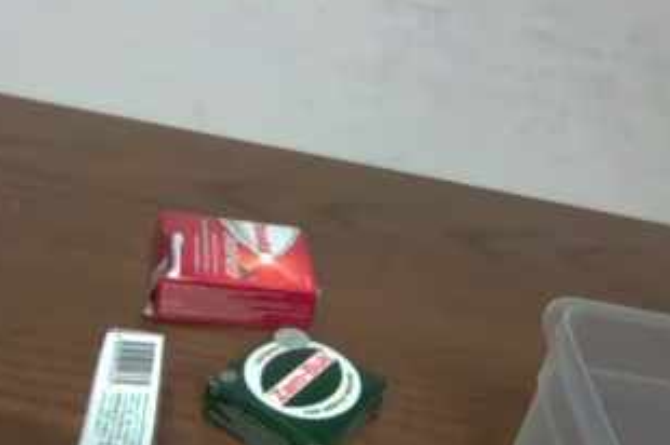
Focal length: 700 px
**Question:** How wide does the red box seen at (232, 264) measure?
a: 18.6 centimetres
b: 8.8 centimetres
c: 4.1 centimetres
**Answer:** b: 8.8 centimetres

**Question:** How far into the scene is the dark green box seen at (295, 400), counting from the camera?
a: 14.9 centimetres
b: 31.9 centimetres
**Answer:** b: 31.9 centimetres

**Question:** Give me the range from the camera to the red box seen at (232, 264).
a: 38.7 centimetres
b: 75.4 centimetres
**Answer:** a: 38.7 centimetres

**Question:** Length of the straight line joining the dark green box seen at (295, 400) and the red box seen at (232, 264)?
a: 30.6 centimetres
b: 17.6 centimetres
c: 10.1 centimetres
**Answer:** c: 10.1 centimetres

